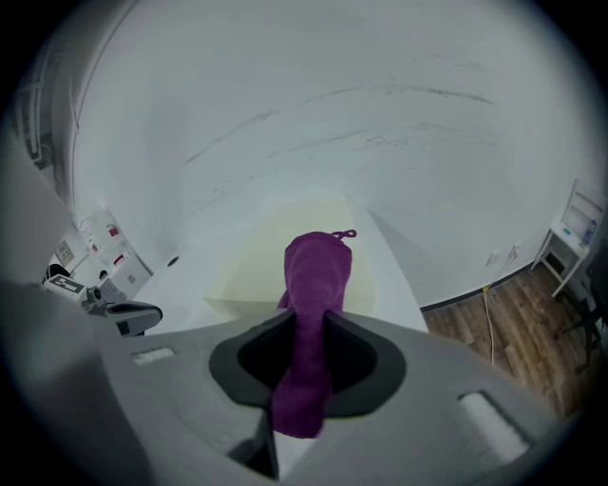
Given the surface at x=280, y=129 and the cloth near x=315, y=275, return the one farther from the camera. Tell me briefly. That would be the surface at x=280, y=129.
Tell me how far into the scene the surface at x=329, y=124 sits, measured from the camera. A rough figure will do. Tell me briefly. Depth: 295 mm.
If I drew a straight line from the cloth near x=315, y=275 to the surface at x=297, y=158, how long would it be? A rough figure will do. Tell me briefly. Approximately 348 mm.
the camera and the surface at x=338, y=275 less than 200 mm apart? Yes.
